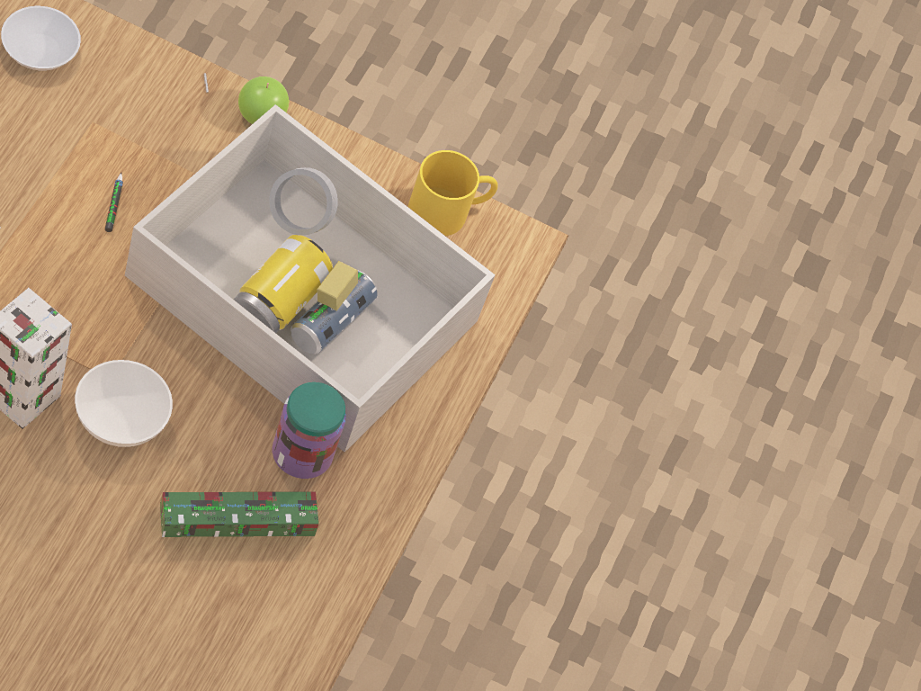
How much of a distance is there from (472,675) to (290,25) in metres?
1.38

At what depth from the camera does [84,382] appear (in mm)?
3665

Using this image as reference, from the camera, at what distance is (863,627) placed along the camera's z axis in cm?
479.0

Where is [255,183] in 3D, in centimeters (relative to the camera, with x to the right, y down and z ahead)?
(-29.3, -23.3, 393.4)

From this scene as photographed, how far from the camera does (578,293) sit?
16.551ft

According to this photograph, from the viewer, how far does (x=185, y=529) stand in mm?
3596

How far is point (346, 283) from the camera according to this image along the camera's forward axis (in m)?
3.77

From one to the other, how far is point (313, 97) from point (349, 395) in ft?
5.31

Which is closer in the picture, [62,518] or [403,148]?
[62,518]

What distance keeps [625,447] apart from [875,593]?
0.51 meters

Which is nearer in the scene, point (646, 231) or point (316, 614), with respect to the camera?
point (316, 614)

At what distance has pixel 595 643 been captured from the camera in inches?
183.64

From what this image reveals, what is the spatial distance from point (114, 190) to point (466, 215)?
0.50 m

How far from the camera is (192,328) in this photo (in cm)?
378.1

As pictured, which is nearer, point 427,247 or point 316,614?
point 316,614

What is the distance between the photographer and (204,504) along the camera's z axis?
3605 millimetres

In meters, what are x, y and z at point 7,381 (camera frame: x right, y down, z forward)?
(-0.592, 0.046, 3.588)
